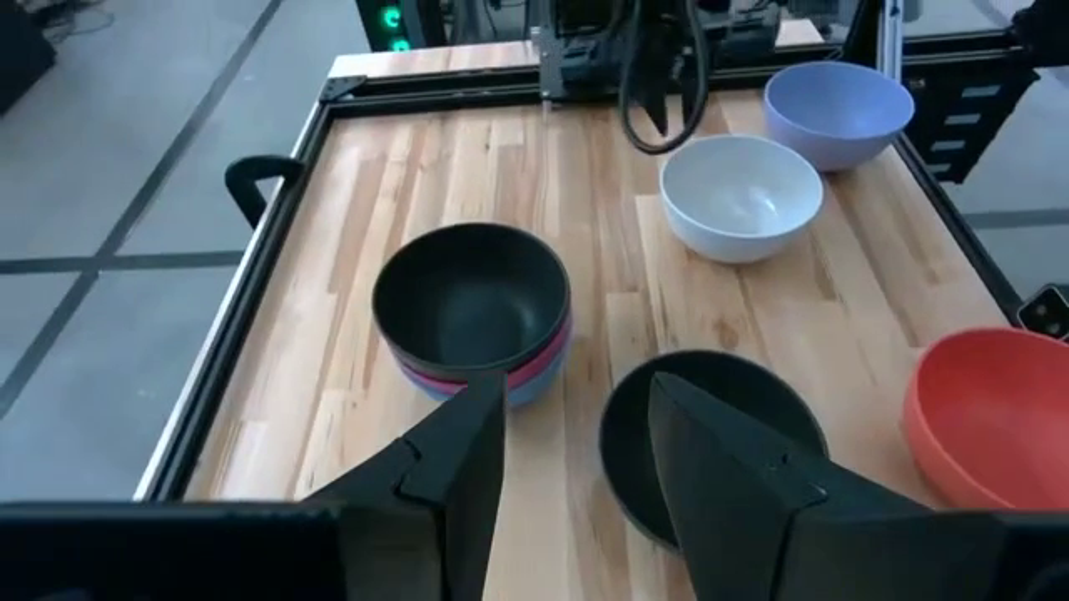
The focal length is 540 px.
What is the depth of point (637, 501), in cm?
38.0
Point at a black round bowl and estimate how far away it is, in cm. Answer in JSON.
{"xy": [470, 294], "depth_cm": 49.0}
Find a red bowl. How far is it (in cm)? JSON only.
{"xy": [986, 416], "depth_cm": 41.2}
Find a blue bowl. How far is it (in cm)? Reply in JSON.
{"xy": [837, 106], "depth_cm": 63.8}
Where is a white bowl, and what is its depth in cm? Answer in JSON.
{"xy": [740, 184], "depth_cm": 58.1}
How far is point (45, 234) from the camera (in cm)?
210.3
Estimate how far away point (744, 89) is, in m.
0.749
